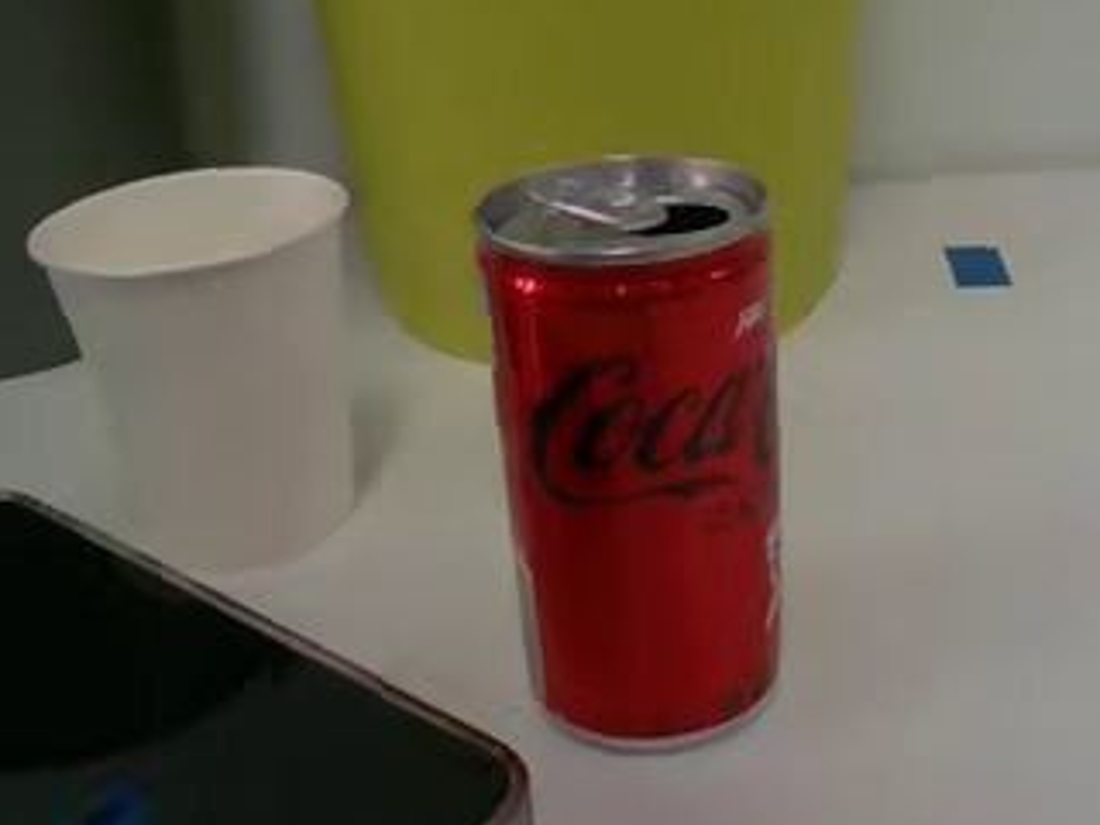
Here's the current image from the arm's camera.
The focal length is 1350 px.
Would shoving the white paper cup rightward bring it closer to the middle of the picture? yes
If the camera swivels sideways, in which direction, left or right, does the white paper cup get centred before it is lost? left
